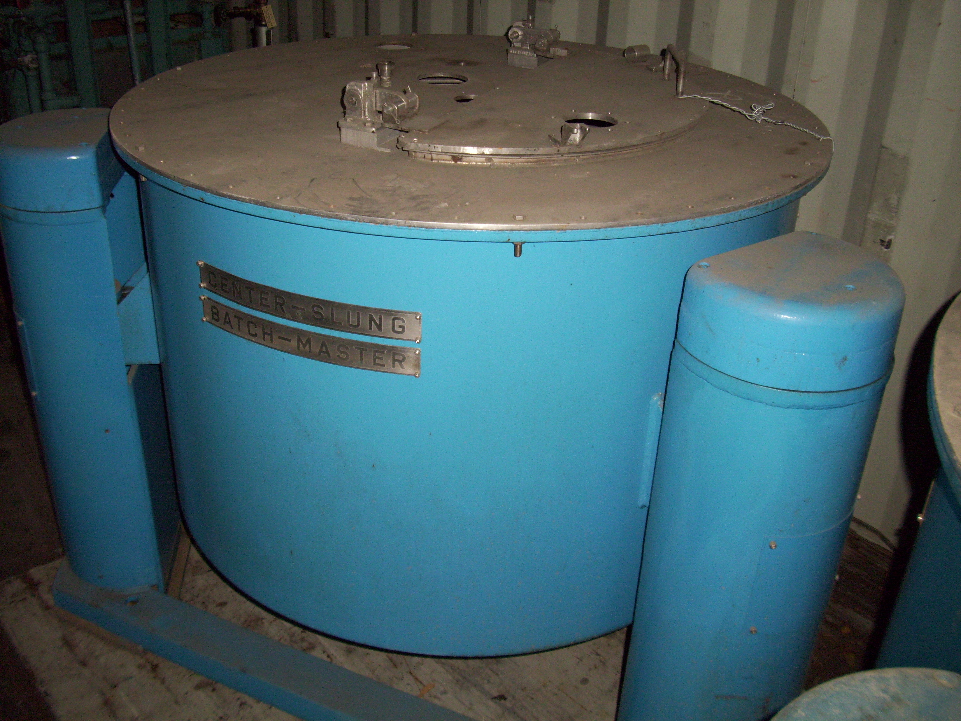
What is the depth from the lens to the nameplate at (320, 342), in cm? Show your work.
Edge pixels: (203, 313), (419, 367)
Actual size across the view ~ 32.2 cm
Size in the image = sqrt((419 - 203)**2 + (367 - 313)**2) = 223 px
Focal length ~ 940 px
Depth = focal length * actual size / size in the image = 940 * 32.2 / 223 = 135.7 cm
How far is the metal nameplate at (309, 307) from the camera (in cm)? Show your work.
Edge pixels: (200, 280), (421, 331)
Actual size across the view ~ 32.0 cm
Size in the image = sqrt((421 - 200)**2 + (331 - 280)**2) = 227 px
Depth = focal length * actual size / size in the image = 940 * 32.0 / 227 = 132.5 cm
